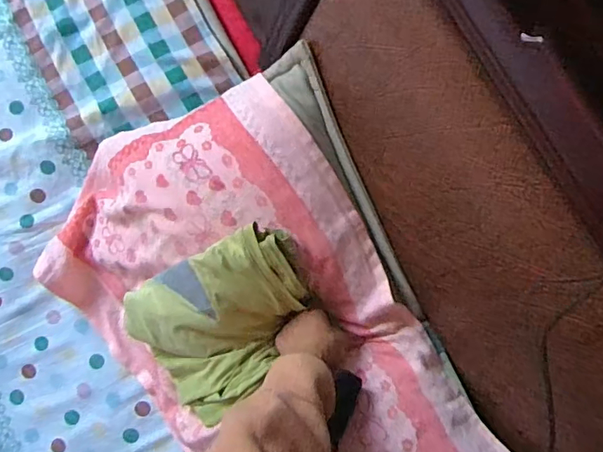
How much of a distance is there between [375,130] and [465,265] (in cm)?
17.8

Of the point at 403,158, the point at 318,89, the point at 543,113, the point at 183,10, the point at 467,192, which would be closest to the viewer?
the point at 543,113

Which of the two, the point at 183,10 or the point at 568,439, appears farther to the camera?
the point at 183,10

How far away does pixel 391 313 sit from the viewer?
0.619 metres

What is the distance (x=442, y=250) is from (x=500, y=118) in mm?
173

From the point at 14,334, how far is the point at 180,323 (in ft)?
1.176

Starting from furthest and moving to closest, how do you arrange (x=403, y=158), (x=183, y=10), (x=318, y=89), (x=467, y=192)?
(x=183, y=10) > (x=318, y=89) > (x=403, y=158) > (x=467, y=192)

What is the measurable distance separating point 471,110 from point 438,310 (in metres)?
0.266

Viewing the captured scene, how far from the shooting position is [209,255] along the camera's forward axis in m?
0.587

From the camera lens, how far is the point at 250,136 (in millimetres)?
602

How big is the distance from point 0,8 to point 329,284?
70.5cm

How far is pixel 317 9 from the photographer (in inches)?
22.28

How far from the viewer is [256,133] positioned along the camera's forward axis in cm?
60.2

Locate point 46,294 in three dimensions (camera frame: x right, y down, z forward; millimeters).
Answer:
(-396, 106, 776)

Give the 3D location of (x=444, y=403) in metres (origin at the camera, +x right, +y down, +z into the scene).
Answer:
(0.166, 0.207, 0.584)

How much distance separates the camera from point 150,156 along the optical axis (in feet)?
2.126

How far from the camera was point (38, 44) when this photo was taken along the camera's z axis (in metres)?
0.793

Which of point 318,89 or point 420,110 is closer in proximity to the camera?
point 420,110

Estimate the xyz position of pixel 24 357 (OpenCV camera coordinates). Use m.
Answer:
(-0.429, 0.204, 0.774)

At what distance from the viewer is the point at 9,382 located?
0.780 m

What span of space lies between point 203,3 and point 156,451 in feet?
2.293

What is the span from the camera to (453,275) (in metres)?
0.565

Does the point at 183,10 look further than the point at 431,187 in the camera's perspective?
Yes
